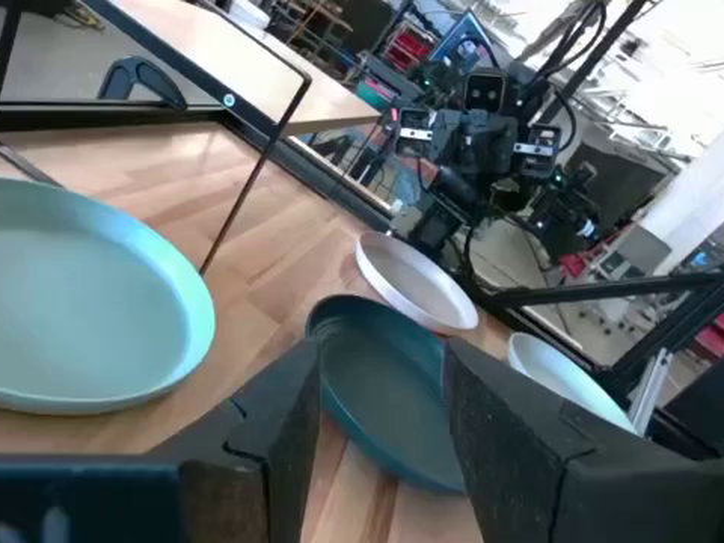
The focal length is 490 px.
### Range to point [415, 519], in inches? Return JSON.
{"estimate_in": 12.5}

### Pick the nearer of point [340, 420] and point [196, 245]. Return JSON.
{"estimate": "point [340, 420]"}

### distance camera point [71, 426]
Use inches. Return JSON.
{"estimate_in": 9.1}

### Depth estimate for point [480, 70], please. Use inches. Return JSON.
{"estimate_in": 22.6}

